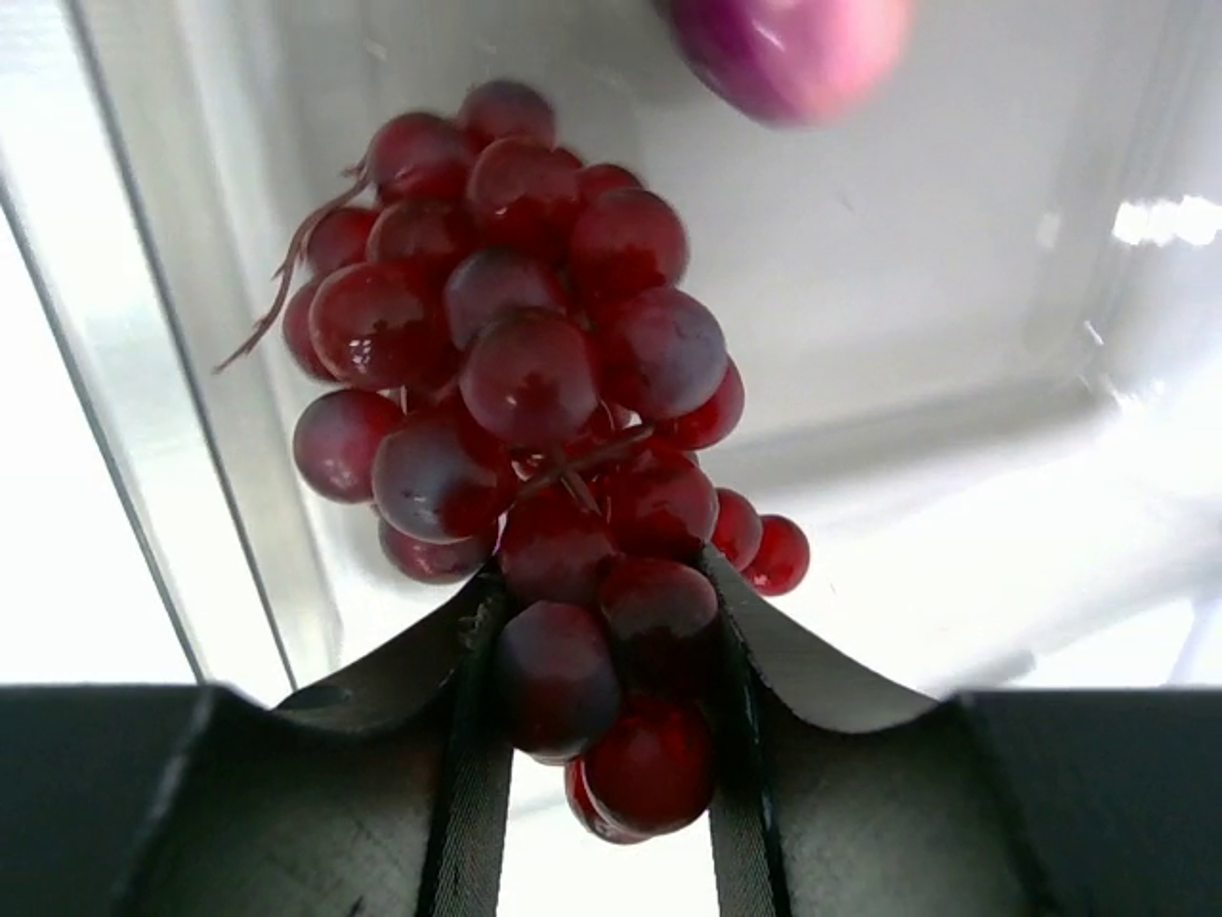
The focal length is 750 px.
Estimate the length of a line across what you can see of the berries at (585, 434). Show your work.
Real size ≈ 7.0 cm
Opposite edges: (407, 576), (718, 329)
Size in the image = √((718 - 407)² + (576 - 329)²) = 397 px
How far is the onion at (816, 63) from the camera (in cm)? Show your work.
Real size ≈ 4.9 cm
Opposite edges: (688, 63), (896, 63)
Size in the image = 896 - 688 = 208 px
Distance = focal length × real size / size in the image = 750 × 4.9 / 208 = 17.7 cm
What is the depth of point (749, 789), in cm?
8.4
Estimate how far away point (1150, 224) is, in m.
0.32
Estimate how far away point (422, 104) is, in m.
0.20
